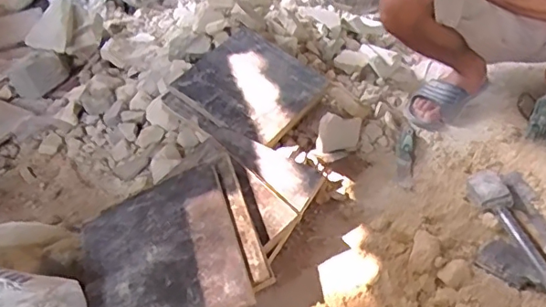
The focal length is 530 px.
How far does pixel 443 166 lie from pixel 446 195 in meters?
0.08

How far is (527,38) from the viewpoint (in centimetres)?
109.8

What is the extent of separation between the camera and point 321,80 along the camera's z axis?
1105 mm

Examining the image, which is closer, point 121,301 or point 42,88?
point 121,301

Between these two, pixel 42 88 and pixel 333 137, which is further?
pixel 42 88

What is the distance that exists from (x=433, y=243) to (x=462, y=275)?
0.07 m

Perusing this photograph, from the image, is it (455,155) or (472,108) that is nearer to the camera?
(455,155)

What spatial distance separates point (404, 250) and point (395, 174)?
20.7 cm

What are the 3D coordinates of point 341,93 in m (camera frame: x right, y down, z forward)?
(0.143, -0.126, 1.106)

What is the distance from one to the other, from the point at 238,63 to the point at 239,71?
27mm

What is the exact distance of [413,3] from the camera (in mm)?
928

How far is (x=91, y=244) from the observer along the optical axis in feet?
2.84

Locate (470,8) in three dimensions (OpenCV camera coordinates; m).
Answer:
(0.354, -0.259, 0.943)

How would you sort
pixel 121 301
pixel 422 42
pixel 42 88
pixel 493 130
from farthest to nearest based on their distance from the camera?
1. pixel 42 88
2. pixel 493 130
3. pixel 422 42
4. pixel 121 301

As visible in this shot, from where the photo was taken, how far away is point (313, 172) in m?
0.91

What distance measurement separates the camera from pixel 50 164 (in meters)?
1.16

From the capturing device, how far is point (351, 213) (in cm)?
98.0

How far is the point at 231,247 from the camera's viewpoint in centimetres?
78.4

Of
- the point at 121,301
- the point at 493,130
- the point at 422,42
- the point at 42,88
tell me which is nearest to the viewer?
the point at 121,301

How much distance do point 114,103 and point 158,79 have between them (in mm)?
122

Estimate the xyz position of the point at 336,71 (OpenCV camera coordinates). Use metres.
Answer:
(0.157, -0.202, 1.300)

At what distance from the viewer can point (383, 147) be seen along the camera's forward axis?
1.10 meters

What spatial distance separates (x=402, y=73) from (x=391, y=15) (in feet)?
1.29
